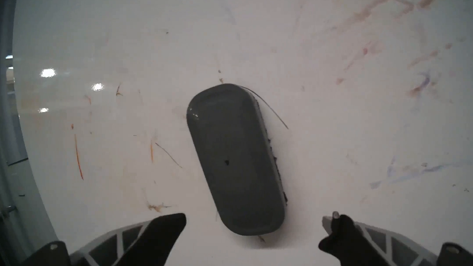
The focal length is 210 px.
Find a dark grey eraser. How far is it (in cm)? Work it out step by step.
Position in the image: (224, 117)
Endpoints: (214, 86), (259, 234)
Size in pixels = √((259 − 214)² + (234 − 86)²) = 155 px
True size ≈ 12.5 cm
Depth = focal length × true size / size in pixels = 210 × 12.5 / 155 = 16.9 cm
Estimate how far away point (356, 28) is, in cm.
13.9
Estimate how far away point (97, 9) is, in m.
0.19
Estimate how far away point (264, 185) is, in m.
0.16
